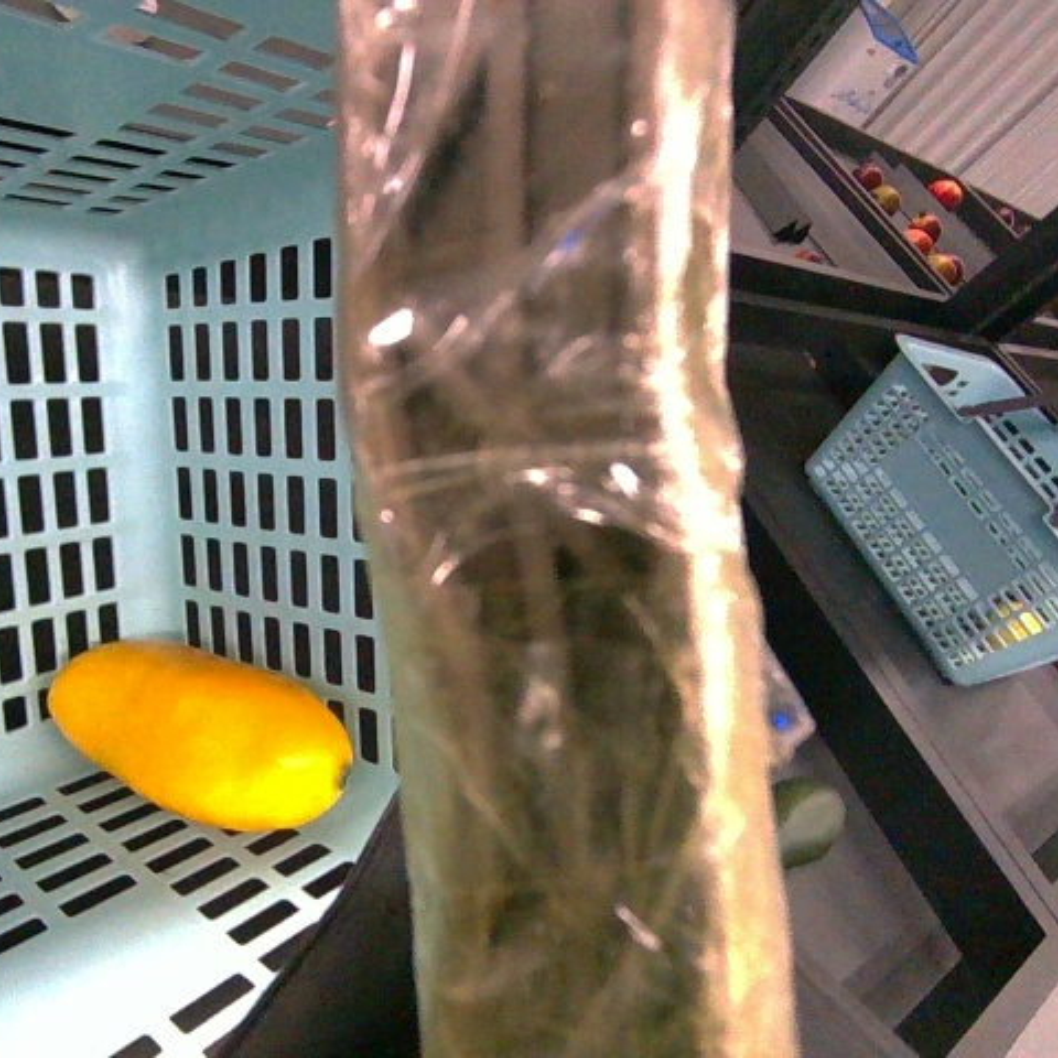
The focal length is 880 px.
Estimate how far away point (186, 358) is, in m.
0.321
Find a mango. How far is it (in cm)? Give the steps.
Position in the image: (199, 735)
Opposite edges: (172, 812), (224, 657)
Span in the image = √((224 - 172)² + (812 - 657)²) = 163 px
Actual span ≈ 5.3 cm
Distance from the camera = focal length × actual span / span in the image = 880 × 5.3 / 163 = 28.6 cm
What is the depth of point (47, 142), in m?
0.232
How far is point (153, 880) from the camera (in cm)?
26.8
